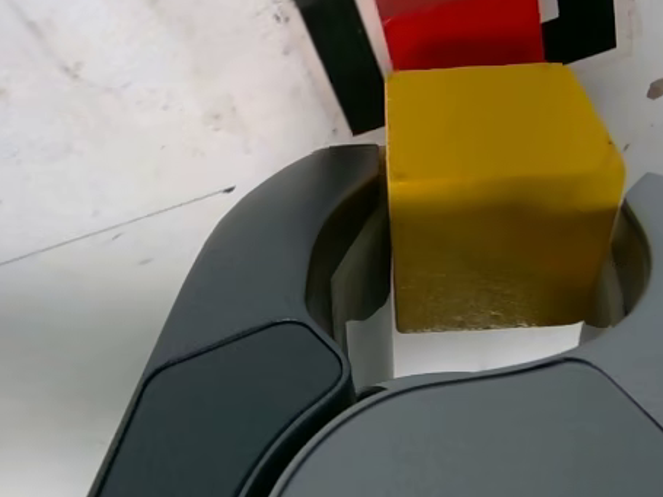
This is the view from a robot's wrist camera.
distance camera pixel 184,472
The camera is 6.3 cm from pixel 184,472.
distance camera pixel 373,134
The camera is 20.9 cm from pixel 373,134.
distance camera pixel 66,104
The camera is 19.7 cm from pixel 66,104.
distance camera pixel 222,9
The camera is 17.7 cm from pixel 222,9.
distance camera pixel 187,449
The camera is 6.5 cm from pixel 187,449.
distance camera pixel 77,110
The camera is 19.9 cm from pixel 77,110.
